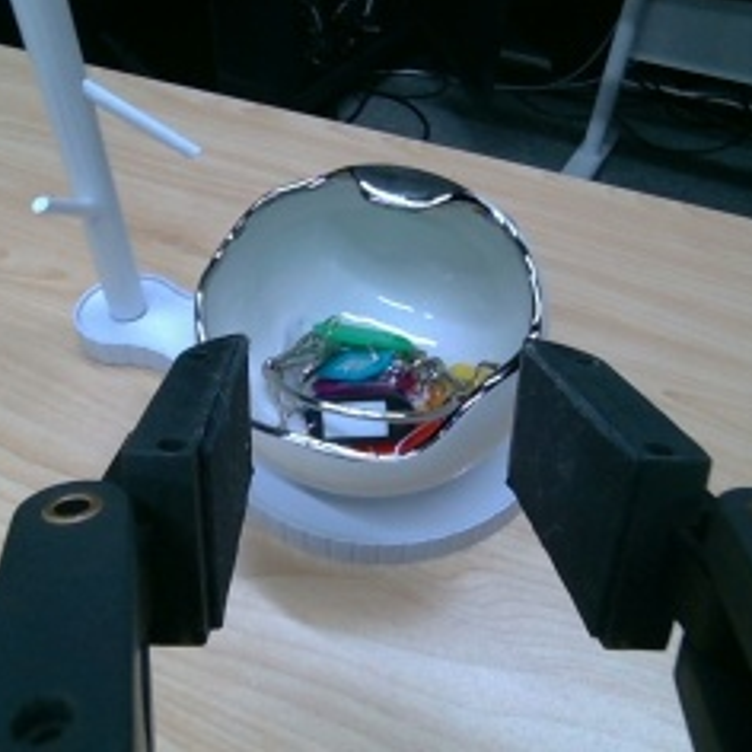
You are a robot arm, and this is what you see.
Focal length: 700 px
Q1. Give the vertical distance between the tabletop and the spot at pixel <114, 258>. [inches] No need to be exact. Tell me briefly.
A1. Measured up from the tabletop, the spot at pixel <114, 258> is at 2 in.

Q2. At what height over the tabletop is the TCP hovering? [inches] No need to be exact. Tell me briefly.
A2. To bring its tips level with the tabletop, the hand must descend 7 in.

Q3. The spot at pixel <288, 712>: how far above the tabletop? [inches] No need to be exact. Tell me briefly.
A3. Relative to the tabletop, the height of the spot at pixel <288, 712> is 0 in.

